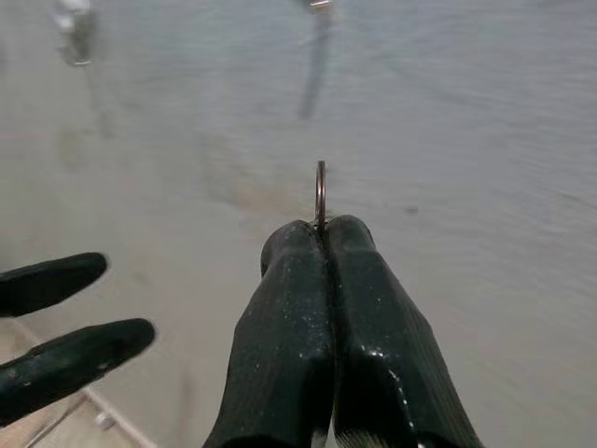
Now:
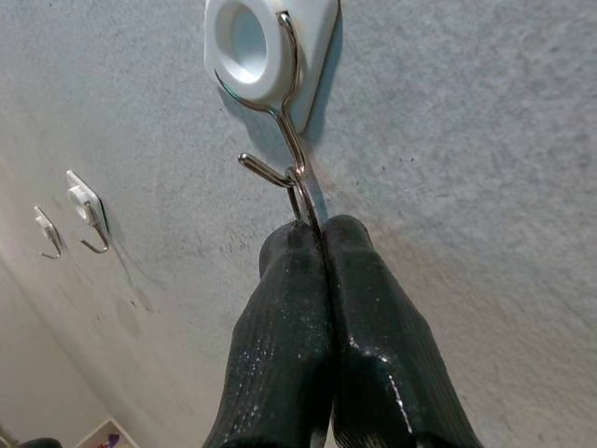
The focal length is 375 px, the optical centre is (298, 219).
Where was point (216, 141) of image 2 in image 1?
out of view
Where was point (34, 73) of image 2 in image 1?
out of view
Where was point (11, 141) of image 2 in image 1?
out of view
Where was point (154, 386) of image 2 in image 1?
[74, 226]
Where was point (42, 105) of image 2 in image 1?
out of view
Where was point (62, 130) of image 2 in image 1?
out of view
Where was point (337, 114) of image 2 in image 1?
out of view
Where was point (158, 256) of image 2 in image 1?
[149, 77]
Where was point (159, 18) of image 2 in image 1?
out of view
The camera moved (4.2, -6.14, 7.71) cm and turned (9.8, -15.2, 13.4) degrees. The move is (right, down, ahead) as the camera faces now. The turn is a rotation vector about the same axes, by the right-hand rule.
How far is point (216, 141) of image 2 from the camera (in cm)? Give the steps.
In image 1: out of view, so can't triangulate
Depth by eye ≈ 14.4 cm
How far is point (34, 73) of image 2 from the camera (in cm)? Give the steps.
In image 1: out of view, so can't triangulate
Depth by eye ≈ 24.3 cm
